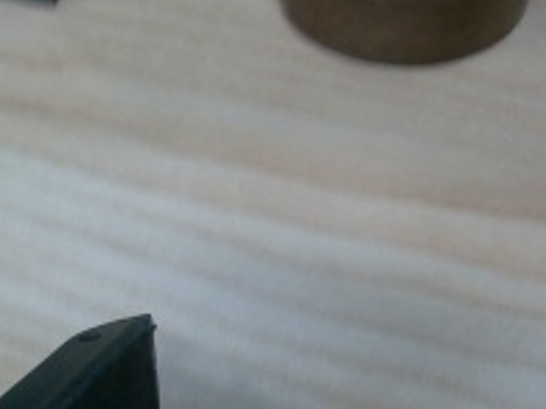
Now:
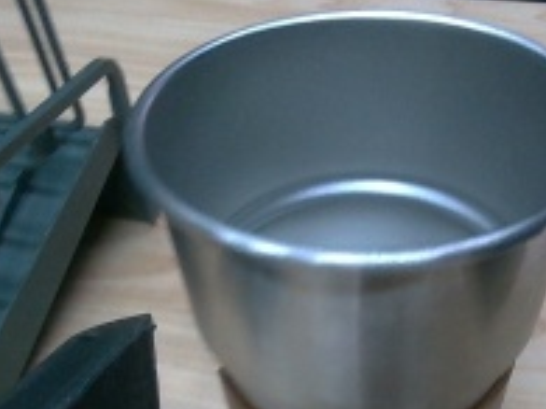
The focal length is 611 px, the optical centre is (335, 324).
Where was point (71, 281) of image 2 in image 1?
out of view
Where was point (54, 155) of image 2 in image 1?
out of view
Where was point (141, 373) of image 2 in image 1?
on the gripper
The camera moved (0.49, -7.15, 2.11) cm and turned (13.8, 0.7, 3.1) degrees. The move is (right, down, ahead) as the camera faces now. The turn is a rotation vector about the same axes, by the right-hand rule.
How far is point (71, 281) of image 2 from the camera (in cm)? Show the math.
Same point in image 1: out of view, so can't triangulate
Depth ≈ 19.8 cm
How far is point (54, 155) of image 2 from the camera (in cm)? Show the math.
Same point in image 1: out of view, so can't triangulate
Depth ≈ 17.9 cm
